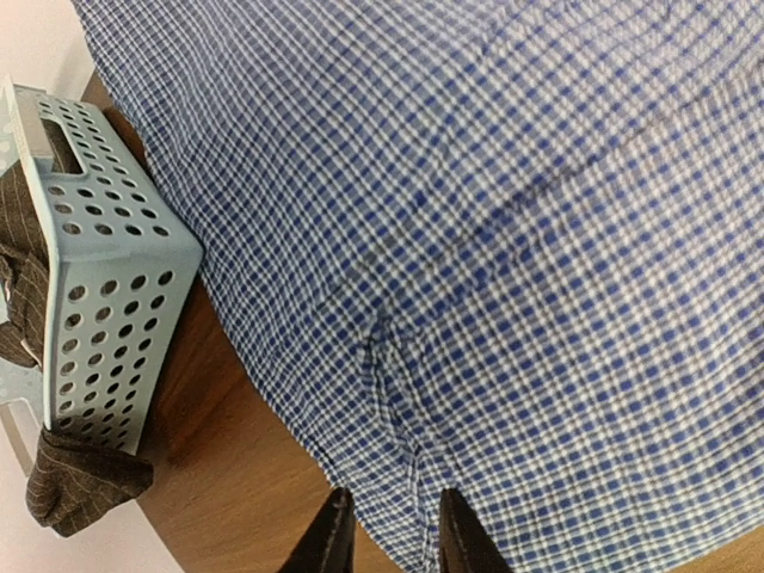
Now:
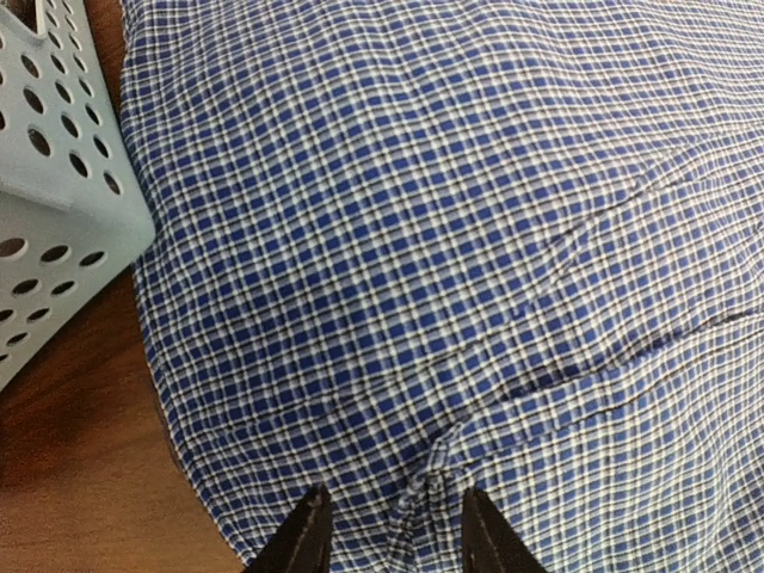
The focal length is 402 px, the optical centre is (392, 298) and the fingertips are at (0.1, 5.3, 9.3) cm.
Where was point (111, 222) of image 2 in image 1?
[166, 253]
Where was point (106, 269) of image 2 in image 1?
[181, 280]
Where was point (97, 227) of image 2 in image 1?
[157, 258]
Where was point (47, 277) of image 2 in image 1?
[142, 297]
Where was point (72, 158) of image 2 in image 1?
[127, 228]
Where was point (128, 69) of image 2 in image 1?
[150, 159]
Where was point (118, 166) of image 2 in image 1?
[165, 219]
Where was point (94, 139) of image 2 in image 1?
[142, 211]
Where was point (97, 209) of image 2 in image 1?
[151, 249]
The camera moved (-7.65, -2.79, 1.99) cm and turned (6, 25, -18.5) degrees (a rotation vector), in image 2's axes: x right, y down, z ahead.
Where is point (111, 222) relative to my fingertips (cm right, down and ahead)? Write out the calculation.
In image 1: (166, 253)
Lens distortion: large, but it mostly cancels out here
Corrected for the turn = (166, 253) rotated by (-6, -25, 18.5) degrees = (-116, 148)
Shift in x = -116 - 111 = -227 px
Pixels from centre = -116 - 392 = -508 px
Depth = (focal length · move right - pixels from centre · move ahead) / shift = (402 · (-7.65) - (-508) · 1.99) / (-227) = (-3075.3 - (-1010.92)) / (-227) = -2064.38 / (-227) = 9.1 cm
Right of the camera ≈ -7.8 cm
Down from the camera ≈ -2.1 cm
Offset = (right, down, depth) - fingertips = (-7.8, -2.1, 9.1) - (0.1, 5.3, 9.3) = (-7.9, -7.4, -0.2) cm
Between the fingers? no
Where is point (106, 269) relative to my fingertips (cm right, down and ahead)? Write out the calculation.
In image 1: (181, 280)
Lens distortion: large, but it mostly cancels out here
Corrected for the turn = (181, 280) rotated by (-6, -25, 18.5) degrees = (-106, 192)
Shift in x = -106 - 106 = -212 px
Pixels from centre = -106 - 392 = -498 px
Depth = (focal length · move right - pixels from centre · move ahead) / shift = (402 · (-7.65) - (-498) · 1.99) / (-212) = (-3075.3 - (-991.02)) / (-212) = -2084.28 / (-212) = 9.8 cm
Right of the camera ≈ -8.4 cm
Down from the camera ≈ -0.9 cm
Offset = (right, down, depth) - fingertips = (-8.4, -0.9, 9.8) - (0.1, 5.3, 9.3) = (-8.5, -6.2, 0.5) cm
Between the fingers? no
